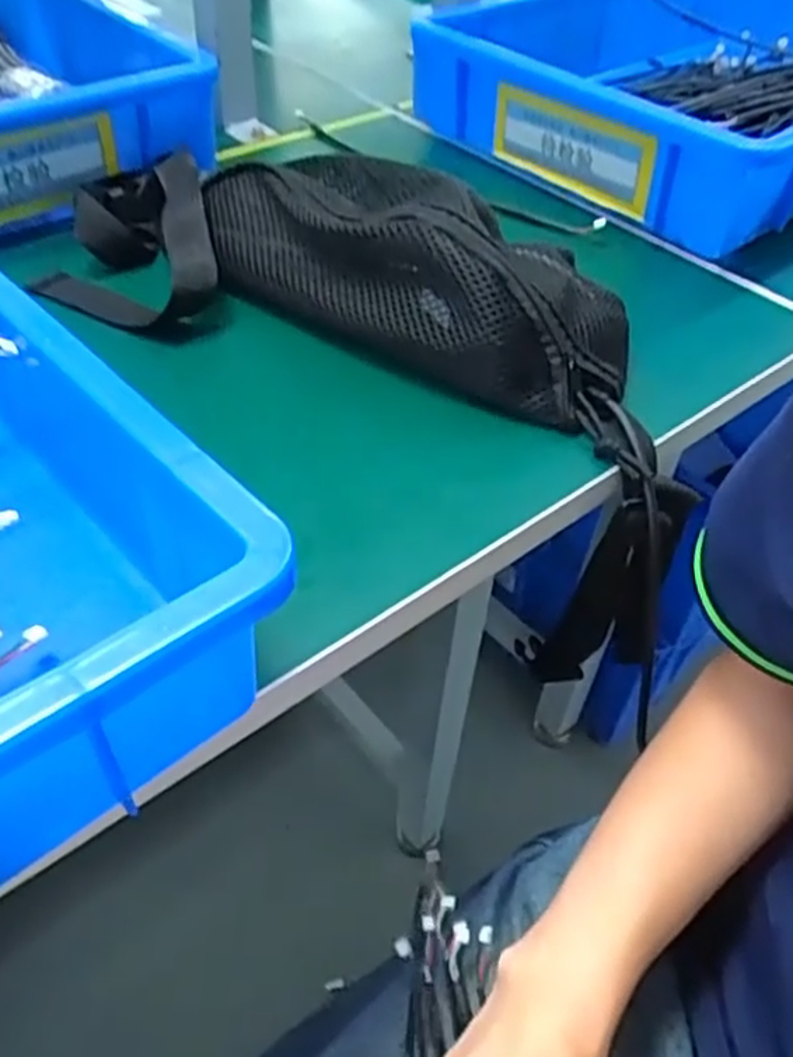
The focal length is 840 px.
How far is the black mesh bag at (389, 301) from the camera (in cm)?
44.9
